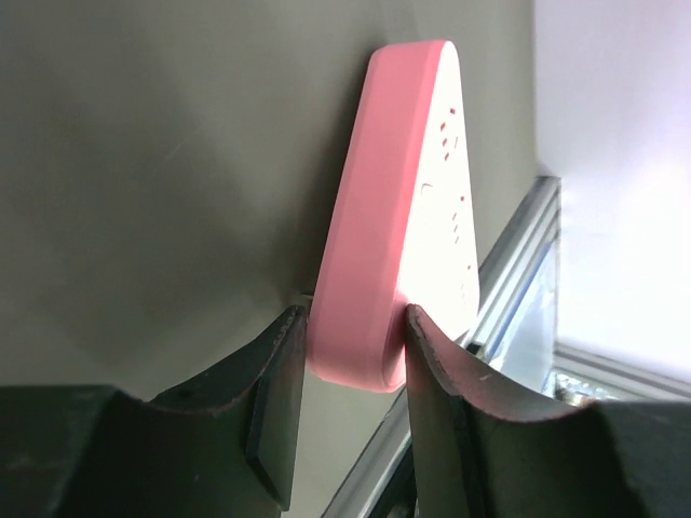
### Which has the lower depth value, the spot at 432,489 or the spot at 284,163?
the spot at 432,489

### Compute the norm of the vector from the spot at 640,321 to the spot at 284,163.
51.9 cm

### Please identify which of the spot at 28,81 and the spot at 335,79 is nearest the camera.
the spot at 28,81

